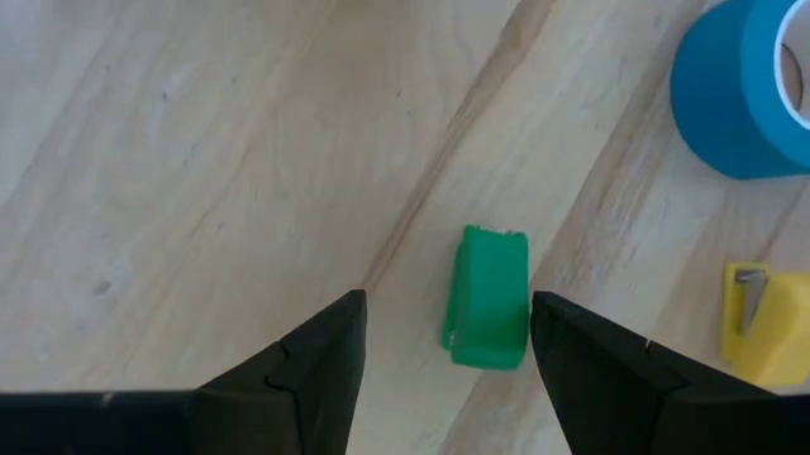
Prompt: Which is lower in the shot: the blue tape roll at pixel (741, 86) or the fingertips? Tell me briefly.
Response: In the shot, the fingertips appear lower than the blue tape roll at pixel (741, 86).

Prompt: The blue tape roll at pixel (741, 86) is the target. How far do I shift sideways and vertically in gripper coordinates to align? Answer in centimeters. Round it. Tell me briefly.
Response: Go 8 cm right and 5 cm up.

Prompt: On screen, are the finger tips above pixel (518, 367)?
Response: Yes.

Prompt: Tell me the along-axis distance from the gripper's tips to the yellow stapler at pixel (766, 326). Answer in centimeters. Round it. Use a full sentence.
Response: The yellow stapler at pixel (766, 326) lies ahead of the gripper tips, along the gripper axis, by 1 cm.

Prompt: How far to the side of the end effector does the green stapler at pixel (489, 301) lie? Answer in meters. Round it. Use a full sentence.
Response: With respect to the gripper tips, the lateral displacement of the green stapler at pixel (489, 301) is 0.01 m right.

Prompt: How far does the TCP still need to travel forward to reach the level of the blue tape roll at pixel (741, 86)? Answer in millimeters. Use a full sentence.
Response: The gripper's remaining advance to be level with the blue tape roll at pixel (741, 86) is 24 mm.

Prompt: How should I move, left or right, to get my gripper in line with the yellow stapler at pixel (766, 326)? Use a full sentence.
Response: The yellow stapler at pixel (766, 326) lies to the gripper's right.

